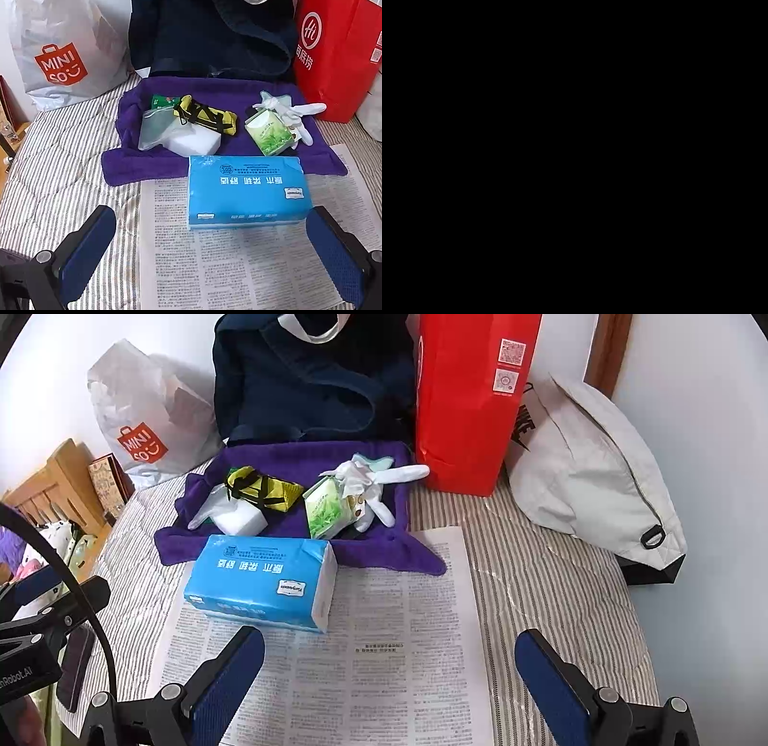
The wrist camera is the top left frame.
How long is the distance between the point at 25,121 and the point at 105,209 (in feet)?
2.711

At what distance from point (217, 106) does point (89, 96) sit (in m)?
0.278

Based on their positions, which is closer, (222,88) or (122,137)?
(122,137)

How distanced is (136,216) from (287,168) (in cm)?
21.7

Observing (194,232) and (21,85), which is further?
(21,85)

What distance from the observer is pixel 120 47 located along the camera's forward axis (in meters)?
0.457

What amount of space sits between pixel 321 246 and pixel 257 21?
46.4 centimetres

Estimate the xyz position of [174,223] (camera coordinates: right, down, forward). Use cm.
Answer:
(-2.4, 9.3, 30.1)

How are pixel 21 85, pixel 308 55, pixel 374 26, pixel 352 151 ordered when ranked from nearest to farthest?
pixel 374 26 < pixel 352 151 < pixel 308 55 < pixel 21 85

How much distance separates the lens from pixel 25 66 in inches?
13.56

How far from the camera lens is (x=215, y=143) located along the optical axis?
0.343 m

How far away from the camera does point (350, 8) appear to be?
9.97 inches

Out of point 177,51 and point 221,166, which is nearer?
point 221,166

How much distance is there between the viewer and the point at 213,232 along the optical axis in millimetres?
293

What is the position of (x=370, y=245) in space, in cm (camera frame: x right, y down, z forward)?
(27.3, 14.8, 25.5)

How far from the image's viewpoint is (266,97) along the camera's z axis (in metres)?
0.444

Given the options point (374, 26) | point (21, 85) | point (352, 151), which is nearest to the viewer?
point (374, 26)

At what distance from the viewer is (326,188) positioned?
0.330 metres

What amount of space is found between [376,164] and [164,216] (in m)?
0.424

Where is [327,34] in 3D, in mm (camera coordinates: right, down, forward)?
(252, -225, 330)

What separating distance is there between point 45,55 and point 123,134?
21.6cm

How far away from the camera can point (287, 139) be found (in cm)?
33.6

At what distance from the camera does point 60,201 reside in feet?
1.040
